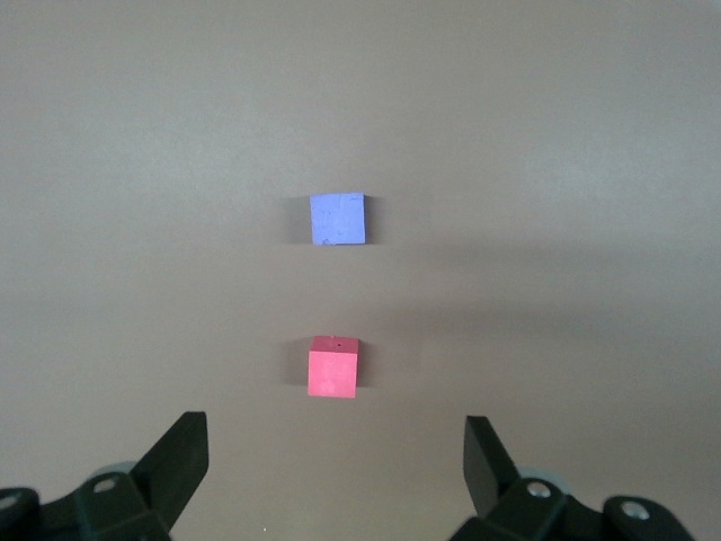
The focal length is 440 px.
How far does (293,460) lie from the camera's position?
62.5 centimetres

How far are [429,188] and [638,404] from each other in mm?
428

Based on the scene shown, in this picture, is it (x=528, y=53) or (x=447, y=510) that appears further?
(x=447, y=510)

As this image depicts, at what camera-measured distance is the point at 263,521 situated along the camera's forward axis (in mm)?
642

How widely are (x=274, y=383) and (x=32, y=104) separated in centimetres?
47.0

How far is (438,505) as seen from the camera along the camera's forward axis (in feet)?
2.10

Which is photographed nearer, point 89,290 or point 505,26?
point 505,26

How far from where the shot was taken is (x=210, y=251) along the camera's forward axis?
57.4cm

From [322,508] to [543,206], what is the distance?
52.9 centimetres

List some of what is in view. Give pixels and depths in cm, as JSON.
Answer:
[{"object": "pinkish-red cube", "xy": [332, 367], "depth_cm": 54.1}, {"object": "blue-purple cube", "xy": [337, 219], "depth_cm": 50.9}]

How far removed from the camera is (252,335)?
1.948 feet

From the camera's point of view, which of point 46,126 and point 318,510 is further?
point 318,510

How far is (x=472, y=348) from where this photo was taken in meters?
0.60

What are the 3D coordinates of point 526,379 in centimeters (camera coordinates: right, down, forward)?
(22.7, 14.5, 60.8)

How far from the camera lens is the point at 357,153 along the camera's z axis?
55.6cm

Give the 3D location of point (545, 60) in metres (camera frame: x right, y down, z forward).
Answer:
(0.227, -0.268, 0.540)

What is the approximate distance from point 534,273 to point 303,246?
1.017 ft

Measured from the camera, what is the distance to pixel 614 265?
58.3 cm
